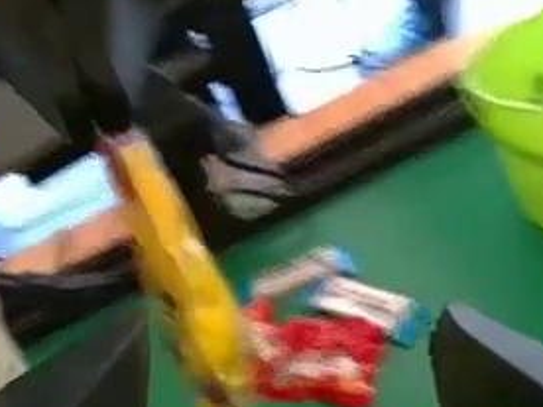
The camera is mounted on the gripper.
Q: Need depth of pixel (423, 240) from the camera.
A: 501 millimeters
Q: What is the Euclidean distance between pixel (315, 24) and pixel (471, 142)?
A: 2648 millimeters
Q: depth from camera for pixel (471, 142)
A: 580 millimeters
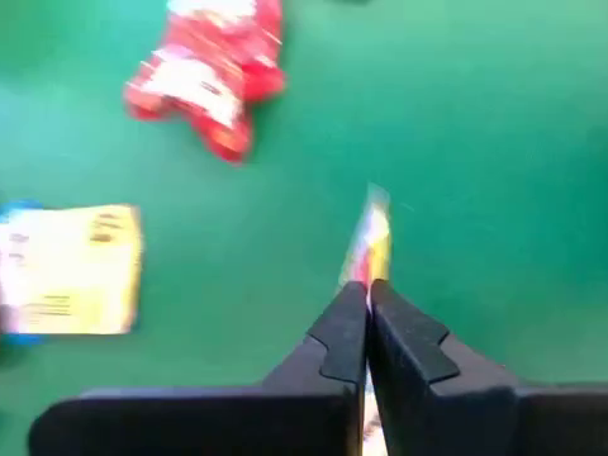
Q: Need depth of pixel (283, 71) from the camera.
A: 262 millimeters
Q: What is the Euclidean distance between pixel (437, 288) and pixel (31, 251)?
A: 253 millimeters
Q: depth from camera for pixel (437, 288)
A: 209 millimeters
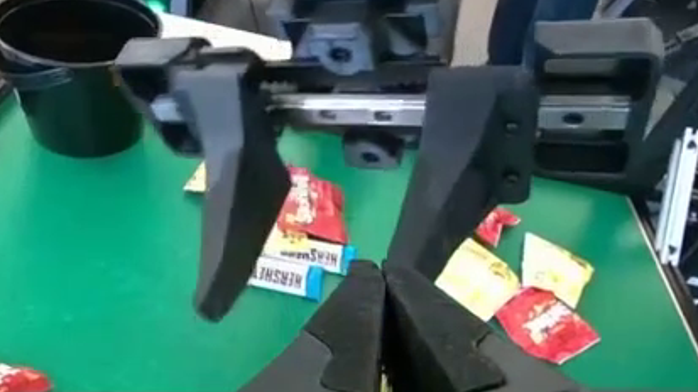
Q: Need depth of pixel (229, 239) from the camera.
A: 162 millimeters
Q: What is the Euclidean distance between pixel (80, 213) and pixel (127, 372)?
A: 163 millimeters
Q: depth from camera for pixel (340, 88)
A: 191 millimeters
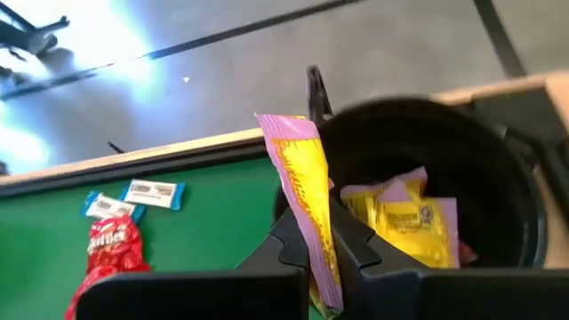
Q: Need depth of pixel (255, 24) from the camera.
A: 1787 millimeters
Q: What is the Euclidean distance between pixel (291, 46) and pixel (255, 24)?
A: 349 millimeters
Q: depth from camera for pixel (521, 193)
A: 174 millimeters
